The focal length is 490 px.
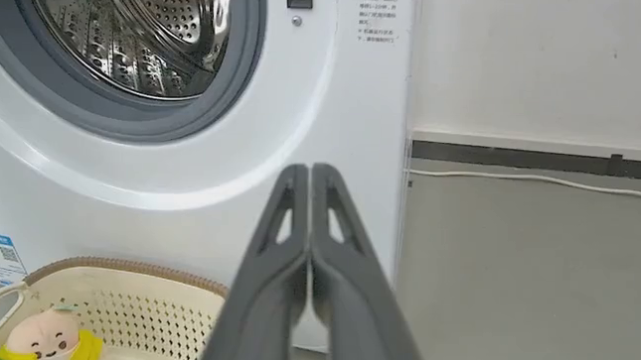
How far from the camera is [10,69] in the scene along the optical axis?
518mm

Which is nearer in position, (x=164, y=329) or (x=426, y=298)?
(x=164, y=329)

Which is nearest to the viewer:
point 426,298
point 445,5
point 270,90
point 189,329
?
point 270,90

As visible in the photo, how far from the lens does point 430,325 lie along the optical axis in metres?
0.711

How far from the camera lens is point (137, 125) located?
52.1 centimetres

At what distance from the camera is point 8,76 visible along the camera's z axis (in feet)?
1.725

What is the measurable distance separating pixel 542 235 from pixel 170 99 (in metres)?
0.661

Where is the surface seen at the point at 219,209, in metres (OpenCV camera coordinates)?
(-0.113, 0.032, 0.535)

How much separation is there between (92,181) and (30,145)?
0.089 meters

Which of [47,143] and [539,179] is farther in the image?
[539,179]

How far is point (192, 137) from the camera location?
514 mm

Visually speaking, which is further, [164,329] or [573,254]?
[573,254]

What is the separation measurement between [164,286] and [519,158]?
2.406 feet

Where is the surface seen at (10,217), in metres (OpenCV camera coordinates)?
(-0.420, 0.051, 0.636)

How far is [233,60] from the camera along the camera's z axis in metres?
0.446

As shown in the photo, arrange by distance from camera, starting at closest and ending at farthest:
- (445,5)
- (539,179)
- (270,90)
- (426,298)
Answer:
(270,90) < (426,298) < (445,5) < (539,179)

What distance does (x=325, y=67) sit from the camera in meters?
0.425

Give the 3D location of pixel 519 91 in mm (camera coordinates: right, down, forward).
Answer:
(373, -168, 924)

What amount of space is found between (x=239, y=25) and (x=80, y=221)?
0.351 meters

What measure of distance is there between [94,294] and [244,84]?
36.5 centimetres

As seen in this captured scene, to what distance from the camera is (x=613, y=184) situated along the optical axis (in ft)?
3.142

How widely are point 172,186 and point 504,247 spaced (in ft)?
1.866

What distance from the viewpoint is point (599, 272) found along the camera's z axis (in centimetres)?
78.7
